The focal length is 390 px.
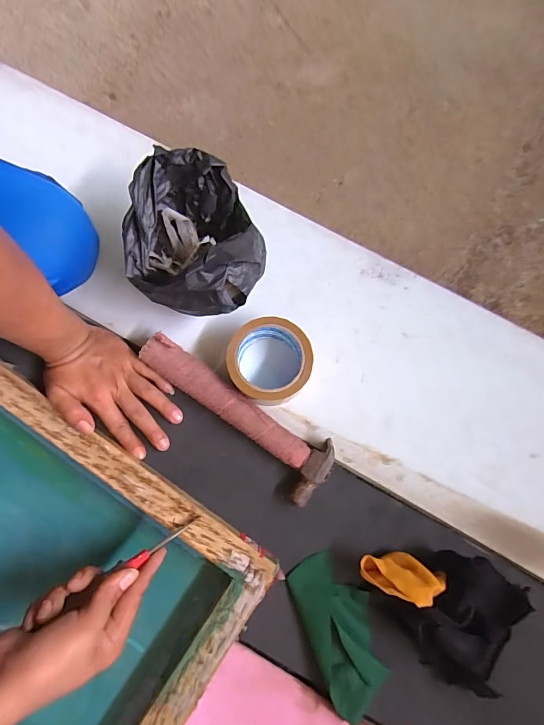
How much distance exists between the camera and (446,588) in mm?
405

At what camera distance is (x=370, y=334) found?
0.51 metres

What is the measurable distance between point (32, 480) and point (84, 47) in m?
0.68

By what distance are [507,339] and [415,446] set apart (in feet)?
0.61

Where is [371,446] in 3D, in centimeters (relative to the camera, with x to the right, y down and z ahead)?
(12.1, 10.2, 47.2)

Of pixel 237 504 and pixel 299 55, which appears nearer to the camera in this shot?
pixel 237 504

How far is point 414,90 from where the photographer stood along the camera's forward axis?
24.09 inches

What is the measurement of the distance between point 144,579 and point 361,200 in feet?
1.82

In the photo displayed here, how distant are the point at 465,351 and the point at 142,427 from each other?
0.41 meters

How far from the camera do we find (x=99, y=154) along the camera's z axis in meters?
0.56

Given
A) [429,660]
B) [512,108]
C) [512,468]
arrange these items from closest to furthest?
[429,660] < [512,468] < [512,108]

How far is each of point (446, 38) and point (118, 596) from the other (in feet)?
2.97

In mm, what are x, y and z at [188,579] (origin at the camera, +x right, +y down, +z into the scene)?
(-93, 243, 433)

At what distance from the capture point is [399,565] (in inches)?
16.44

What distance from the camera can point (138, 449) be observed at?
0.46 m

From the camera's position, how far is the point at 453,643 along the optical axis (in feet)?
1.25

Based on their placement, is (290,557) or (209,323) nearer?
(290,557)

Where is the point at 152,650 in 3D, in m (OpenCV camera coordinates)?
(-0.127, 0.307, 0.413)

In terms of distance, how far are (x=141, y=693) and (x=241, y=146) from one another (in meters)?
0.71

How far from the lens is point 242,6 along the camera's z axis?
66.2 centimetres

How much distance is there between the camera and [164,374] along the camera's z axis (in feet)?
1.51

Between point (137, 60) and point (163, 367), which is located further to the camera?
point (137, 60)

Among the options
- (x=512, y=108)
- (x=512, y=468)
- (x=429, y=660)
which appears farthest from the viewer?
(x=512, y=108)
